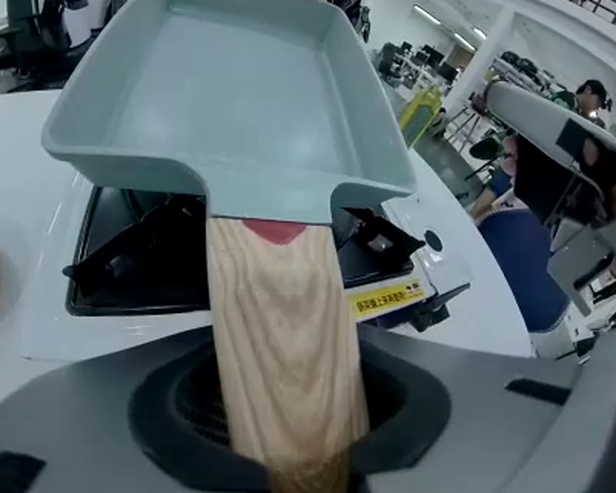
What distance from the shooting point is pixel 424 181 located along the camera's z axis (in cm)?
45.4

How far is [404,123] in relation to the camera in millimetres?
407

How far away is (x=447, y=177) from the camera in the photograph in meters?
2.401

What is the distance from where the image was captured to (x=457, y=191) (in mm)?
2290

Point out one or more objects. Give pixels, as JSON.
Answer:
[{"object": "handle", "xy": [278, 338]}, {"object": "yellow label", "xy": [384, 301]}]

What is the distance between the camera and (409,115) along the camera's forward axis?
393 millimetres
